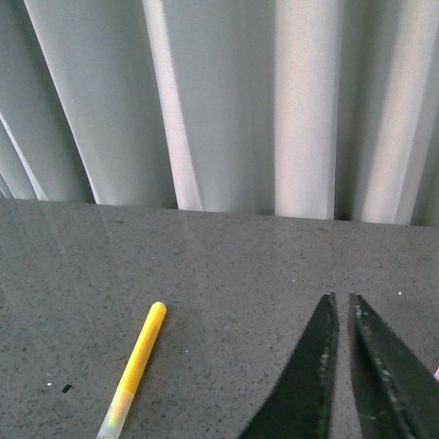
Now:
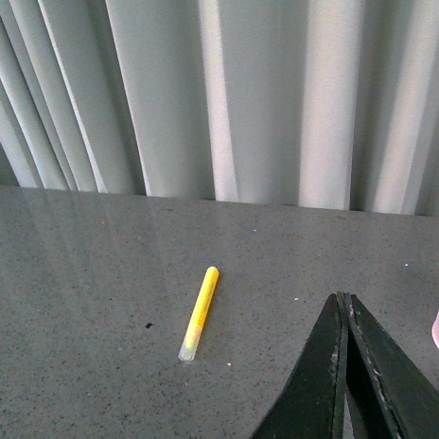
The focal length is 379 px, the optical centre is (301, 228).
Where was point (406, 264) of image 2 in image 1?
[399, 292]
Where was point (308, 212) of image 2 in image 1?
[285, 223]
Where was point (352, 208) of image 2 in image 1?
[337, 217]
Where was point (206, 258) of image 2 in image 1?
[155, 288]
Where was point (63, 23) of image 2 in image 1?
out of view
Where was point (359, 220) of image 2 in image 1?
[345, 233]
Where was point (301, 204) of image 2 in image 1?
[277, 212]
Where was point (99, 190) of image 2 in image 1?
[39, 197]
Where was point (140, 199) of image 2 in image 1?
[86, 208]
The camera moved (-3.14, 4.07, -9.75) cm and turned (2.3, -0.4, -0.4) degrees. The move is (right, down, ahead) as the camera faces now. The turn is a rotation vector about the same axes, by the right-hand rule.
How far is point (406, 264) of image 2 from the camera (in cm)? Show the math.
Same point in image 1: (399, 292)
Lens distortion: small
Corrected for the turn = (399, 292) rotated by (-2.3, 0.4, 0.4) degrees = (402, 309)
Disparity in y = 309 - 264 = 45 px
Pixels from centre = 309 - 228 = 81 px
Depth = (focal length * move down - pixels from centre * move ahead) / disparity = (379 * 4.07 - 81 * (-9.75)) / 45 = (1542.53 - (-789.75)) / 45 = 2332.28 / 45 = 51.8 cm
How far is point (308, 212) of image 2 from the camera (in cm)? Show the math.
Same point in image 1: (285, 223)
Lens distortion: small
Corrected for the turn = (285, 223) rotated by (-2.3, 0.4, 0.4) degrees = (288, 238)
Disparity in y = 238 - 212 = 26 px
Pixels from centre = 238 - 228 = 10 px
Depth = (focal length * move down - pixels from centre * move ahead) / disparity = (379 * 4.07 - 10 * (-9.75)) / 26 = (1542.53 - (-97.5)) / 26 = 1640.03 / 26 = 63.1 cm
